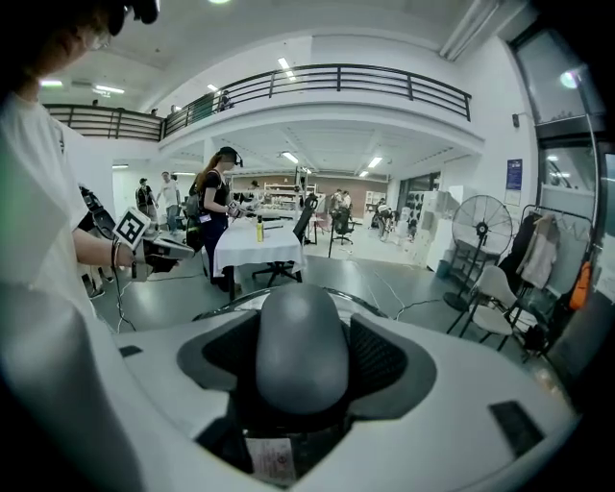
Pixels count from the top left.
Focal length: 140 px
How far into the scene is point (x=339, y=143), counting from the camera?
The distance from the camera to point (x=339, y=143) is 333.8 centimetres.
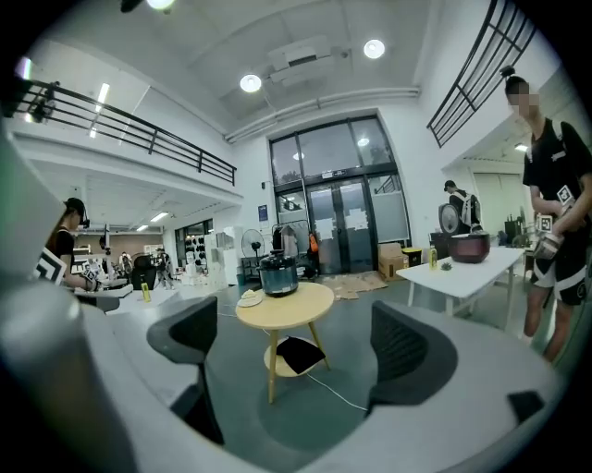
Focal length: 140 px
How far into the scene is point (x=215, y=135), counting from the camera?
The distance from the camera to point (x=215, y=135) is 348.7 centimetres.
